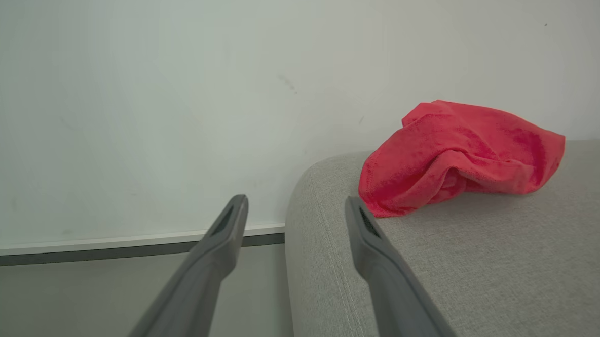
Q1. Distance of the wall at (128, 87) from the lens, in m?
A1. 0.447

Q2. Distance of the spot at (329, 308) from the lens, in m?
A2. 0.215

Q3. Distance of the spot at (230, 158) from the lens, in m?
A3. 0.544

